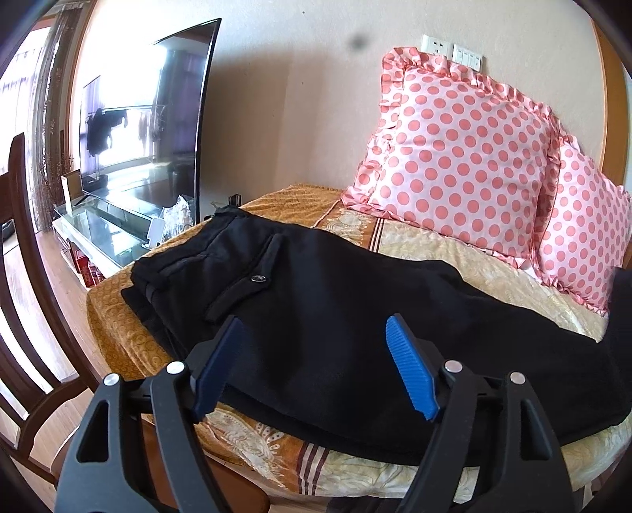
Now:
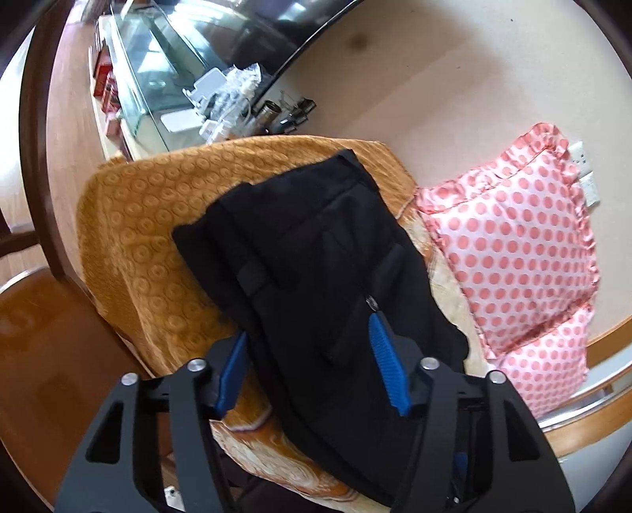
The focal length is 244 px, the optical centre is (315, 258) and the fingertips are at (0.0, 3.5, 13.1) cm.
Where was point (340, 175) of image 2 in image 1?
[219, 223]
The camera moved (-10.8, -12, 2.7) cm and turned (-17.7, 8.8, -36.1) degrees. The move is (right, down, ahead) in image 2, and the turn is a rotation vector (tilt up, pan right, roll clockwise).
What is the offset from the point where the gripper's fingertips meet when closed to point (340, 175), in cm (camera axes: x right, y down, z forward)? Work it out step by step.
In image 1: (219, 223)
Lens distortion: small
Without the rotation = (219, 223) rotated by (17.7, -8.8, 36.1) degrees = (233, 62)
Shift in y = 62 - 175 = -113 px
Pixels from centre = 62 - 258 = -196 px
Depth = (focal length * move down - pixels from centre * move ahead) / shift = (244 * (-12) - (-196) * 2.7) / (-113) = (-2928 - (-529.2)) / (-113) = -2398.8 / (-113) = 21.2 cm
Right of the camera ~ 2.3 cm
Down from the camera ~ -7.5 cm
Offset = (right, down, depth) - fingertips = (2.3, -7.5, 21.2) - (0.0, 3.5, 13.1) = (2.3, -11.0, 8.1) cm
Between the fingers? no
